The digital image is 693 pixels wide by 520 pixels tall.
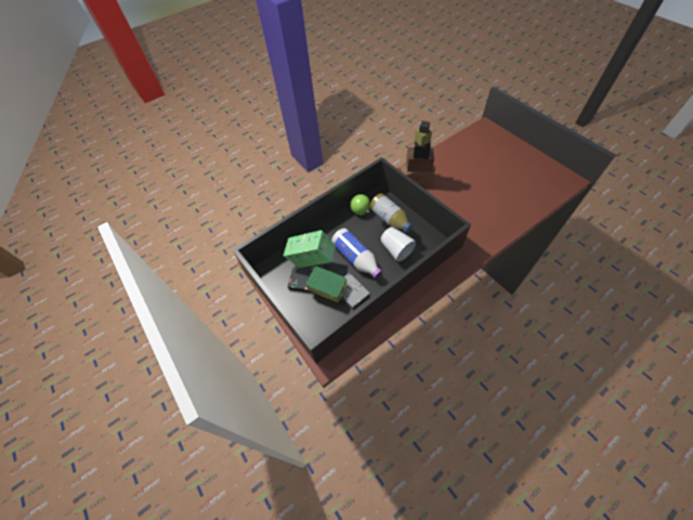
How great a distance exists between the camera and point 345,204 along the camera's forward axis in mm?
1287

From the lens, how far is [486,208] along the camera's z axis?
1.26m

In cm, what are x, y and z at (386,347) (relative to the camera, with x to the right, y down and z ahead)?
(21.0, 46.3, 191.2)

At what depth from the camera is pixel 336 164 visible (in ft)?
8.83

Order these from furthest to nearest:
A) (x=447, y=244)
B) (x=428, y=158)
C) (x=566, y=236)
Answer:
1. (x=566, y=236)
2. (x=428, y=158)
3. (x=447, y=244)

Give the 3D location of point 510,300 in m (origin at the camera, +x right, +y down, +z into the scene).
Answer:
(0.922, 0.228, 2.022)

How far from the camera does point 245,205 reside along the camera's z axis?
8.240 feet

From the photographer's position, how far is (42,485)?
5.384ft

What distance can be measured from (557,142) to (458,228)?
583mm

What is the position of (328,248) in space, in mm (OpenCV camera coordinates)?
(-53, -34, 1073)

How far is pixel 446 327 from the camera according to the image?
1.95 metres

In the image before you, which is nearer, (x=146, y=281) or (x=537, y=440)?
(x=146, y=281)

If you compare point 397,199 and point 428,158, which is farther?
point 397,199

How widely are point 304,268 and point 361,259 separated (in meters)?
0.18

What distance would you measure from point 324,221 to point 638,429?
5.653 ft

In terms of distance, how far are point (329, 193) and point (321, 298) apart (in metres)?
0.35

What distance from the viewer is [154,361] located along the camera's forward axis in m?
1.93

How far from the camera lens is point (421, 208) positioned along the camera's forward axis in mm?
1223

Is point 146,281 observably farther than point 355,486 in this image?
No

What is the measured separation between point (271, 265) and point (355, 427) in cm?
98.5

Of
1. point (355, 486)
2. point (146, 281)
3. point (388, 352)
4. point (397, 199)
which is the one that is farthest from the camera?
point (388, 352)

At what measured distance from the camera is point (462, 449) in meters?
1.64

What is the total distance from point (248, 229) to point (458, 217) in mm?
1636
